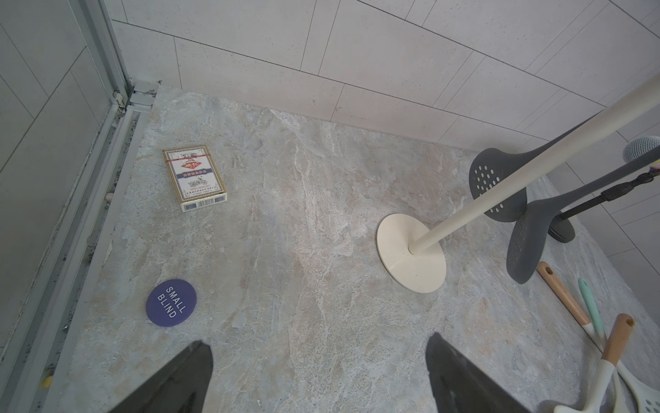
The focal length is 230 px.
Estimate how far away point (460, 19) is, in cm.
41.6
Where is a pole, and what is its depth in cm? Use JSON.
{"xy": [532, 172], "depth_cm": 23.3}
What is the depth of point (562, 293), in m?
0.462
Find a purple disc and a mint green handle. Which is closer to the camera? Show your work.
Purple disc: pixel (173, 297), depth ≈ 25.4 cm
Mint green handle: pixel (585, 290), depth ≈ 47.3 cm
Depths: 25.4 < 47.3
Answer: purple disc
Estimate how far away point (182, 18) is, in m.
0.357
